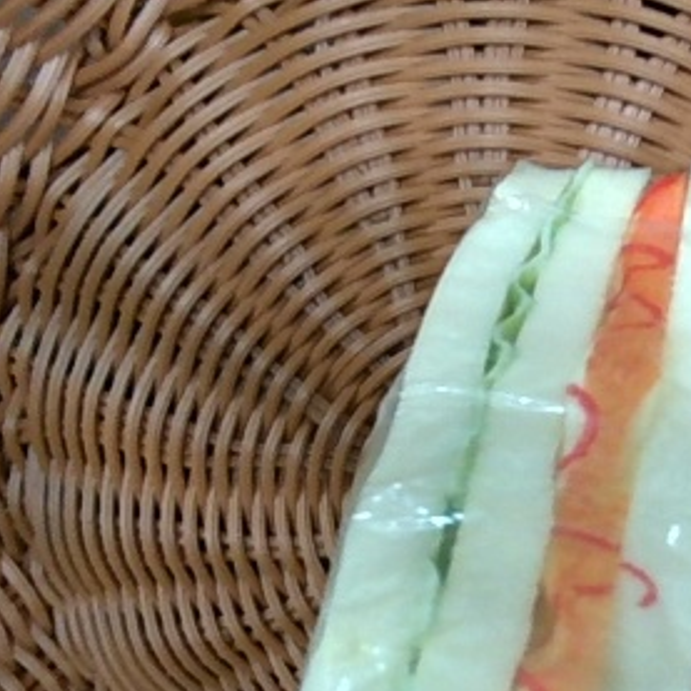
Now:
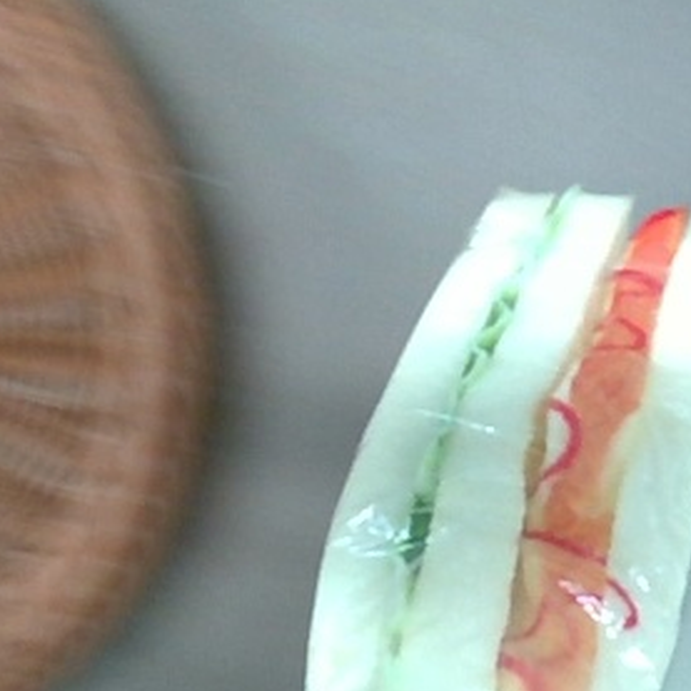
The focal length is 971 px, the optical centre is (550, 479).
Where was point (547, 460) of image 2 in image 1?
moved
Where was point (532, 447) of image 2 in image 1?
moved
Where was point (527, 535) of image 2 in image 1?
moved
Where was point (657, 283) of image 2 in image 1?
moved
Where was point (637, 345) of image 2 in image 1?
moved
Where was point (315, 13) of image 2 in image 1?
out of view
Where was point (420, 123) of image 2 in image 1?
out of view
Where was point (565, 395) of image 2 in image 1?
moved
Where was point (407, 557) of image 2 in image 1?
moved
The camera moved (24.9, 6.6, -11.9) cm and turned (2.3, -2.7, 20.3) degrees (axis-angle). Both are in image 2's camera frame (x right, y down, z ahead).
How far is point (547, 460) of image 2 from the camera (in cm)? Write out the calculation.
In image 1: it moved, so can't triangulate
Depth by eye ≈ 13.6 cm
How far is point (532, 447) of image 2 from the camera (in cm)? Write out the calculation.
In image 1: it moved, so can't triangulate
Depth by eye ≈ 13.7 cm
